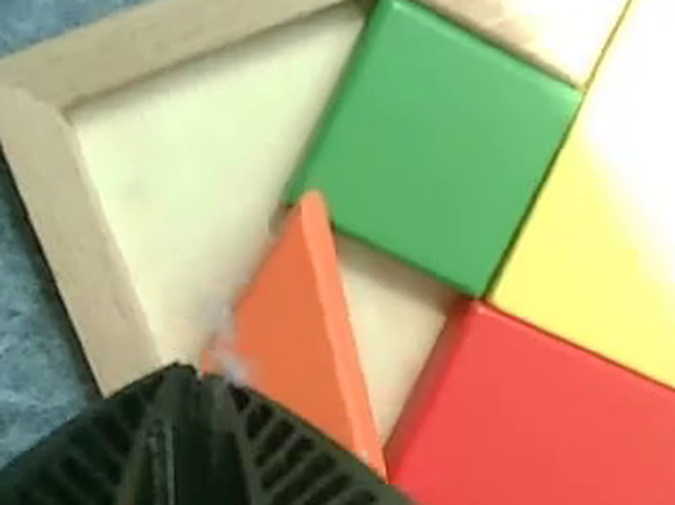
- camera to the orange triangle seen at x=302, y=325 distance pls
In inches, please.
- 6 inches
- Is the green square seen at x=434, y=139 small enough across to fit a 0.6 inches opening?
- No
- How much distance separates the camera from the square wooden tray seen at x=42, y=191? In inches, please.
- 6 inches
